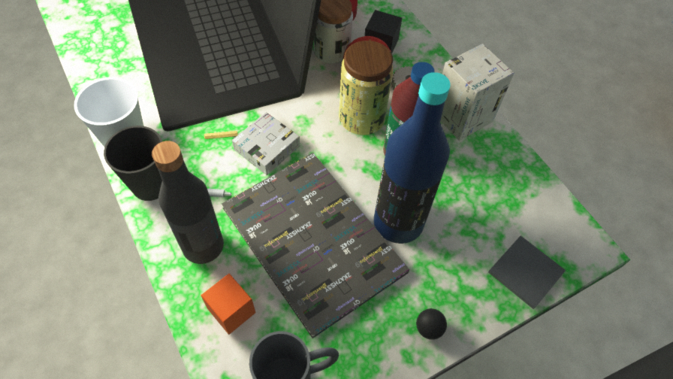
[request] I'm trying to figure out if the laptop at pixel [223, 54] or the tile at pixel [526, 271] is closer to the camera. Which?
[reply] The tile
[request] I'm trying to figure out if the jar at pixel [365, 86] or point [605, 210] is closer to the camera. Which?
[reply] The jar at pixel [365, 86]
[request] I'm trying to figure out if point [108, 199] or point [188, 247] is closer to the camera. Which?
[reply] Point [188, 247]
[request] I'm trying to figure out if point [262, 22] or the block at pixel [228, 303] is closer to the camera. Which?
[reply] The block at pixel [228, 303]
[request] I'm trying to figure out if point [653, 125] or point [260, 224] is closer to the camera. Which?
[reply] Point [260, 224]
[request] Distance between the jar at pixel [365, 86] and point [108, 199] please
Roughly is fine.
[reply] 112 centimeters
